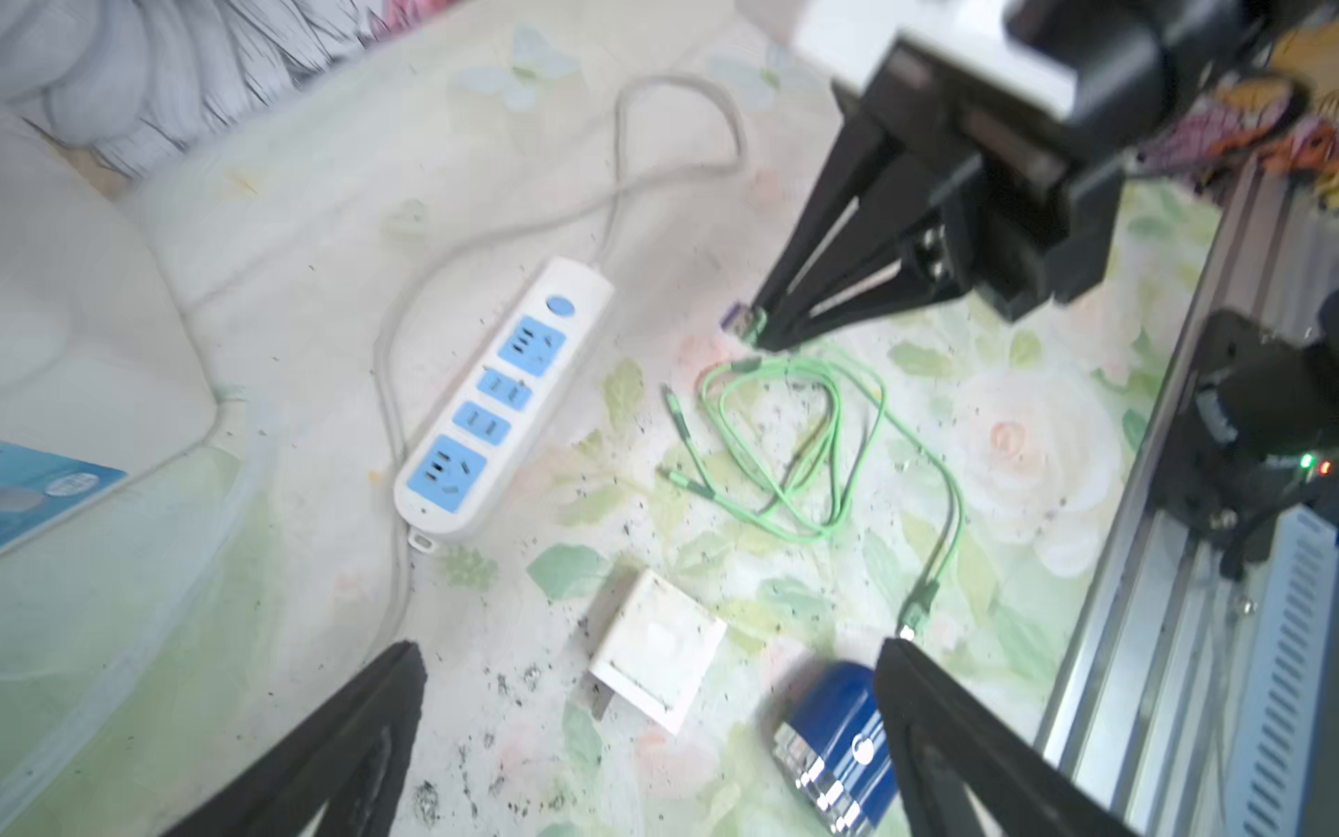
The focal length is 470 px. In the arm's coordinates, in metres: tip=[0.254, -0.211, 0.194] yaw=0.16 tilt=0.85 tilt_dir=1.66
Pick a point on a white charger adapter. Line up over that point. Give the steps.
White charger adapter: pixel (659, 652)
Going straight down, the gripper lands at: (634, 632)
Offset right in the picture ≈ 0.013 m
Offset up in the picture ≈ -0.009 m
Picture right, in the arm's axes = (cos(yaw), sin(yaw)) = (cos(0.16), sin(0.16)) = (0.987, 0.159)
Picture up, in the arm's axes = (-sin(yaw), cos(yaw)) = (-0.159, 0.987)
Move = offset right × picture right + offset up × picture up = 0.013 × (0.987, 0.159) + (-0.009) × (-0.159, 0.987) = (0.014, -0.007) m
Target = tip + move = (0.254, -0.211) + (0.014, -0.007) = (0.268, -0.218) m
Length of the move = √(0.014² + (-0.007)²) = 0.016 m
Lined up already (within 0.02 m)? 0.016 < 0.02, so yes
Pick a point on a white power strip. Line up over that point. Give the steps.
White power strip: pixel (508, 395)
Going straight down, the gripper lands at: (634, 632)
Offset right in the picture ≈ -0.079 m
Offset up in the picture ≈ 0.126 m
Picture right, in the arm's axes = (cos(yaw), sin(yaw)) = (cos(0.16), sin(0.16)) = (0.987, 0.159)
Picture up, in the arm's axes = (-sin(yaw), cos(yaw)) = (-0.159, 0.987)
Move = offset right × picture right + offset up × picture up = -0.079 × (0.987, 0.159) + 0.126 × (-0.159, 0.987) = (-0.098, 0.112) m
Target = tip + move = (0.254, -0.211) + (-0.098, 0.112) = (0.156, -0.099) m
Length of the move = √((-0.098)² + 0.112²) = 0.149 m
Lined up already (within 0.02 m)? 0.149 ≥ 0.02, so no
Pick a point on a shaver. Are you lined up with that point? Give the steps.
Shaver: pixel (833, 740)
Going straight down, the gripper lands at: (634, 632)
Offset right in the picture ≈ 0.098 m
Offset up in the picture ≈ -0.047 m
Picture right, in the arm's axes = (cos(yaw), sin(yaw)) = (cos(0.16), sin(0.16)) = (0.987, 0.159)
Picture up, in the arm's axes = (-sin(yaw), cos(yaw)) = (-0.159, 0.987)
Move = offset right × picture right + offset up × picture up = 0.098 × (0.987, 0.159) + (-0.047) × (-0.159, 0.987) = (0.104, -0.031) m
Target = tip + move = (0.254, -0.211) + (0.104, -0.031) = (0.358, -0.242) m
Length of the move = √(0.104² + (-0.031)²) = 0.109 m
Lined up (within 0.02 m)? 0.109 ≥ 0.02, so no
